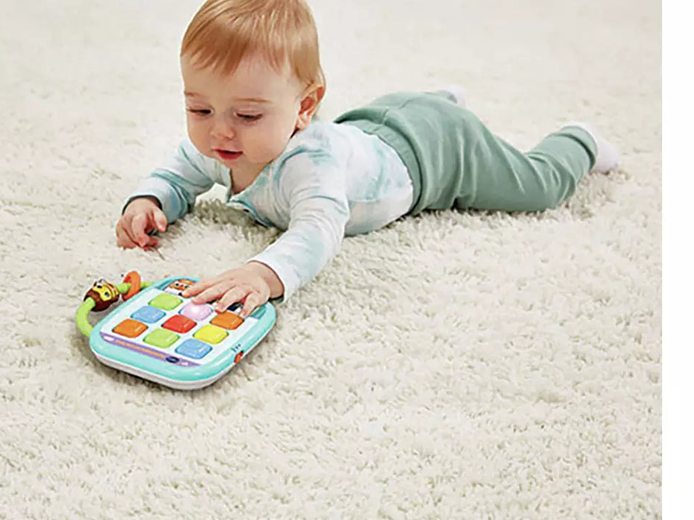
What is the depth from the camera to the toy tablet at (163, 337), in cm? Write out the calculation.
Edges: (83, 297), (253, 350)
True span across the view ~ 15.9 cm
Span in the image = sqrt((253 - 83)**2 + (350 - 297)**2) = 178 px
Focal length ~ 1000 px
Depth = focal length * true span / span in the image = 1000 * 15.9 / 178 = 89.3 cm
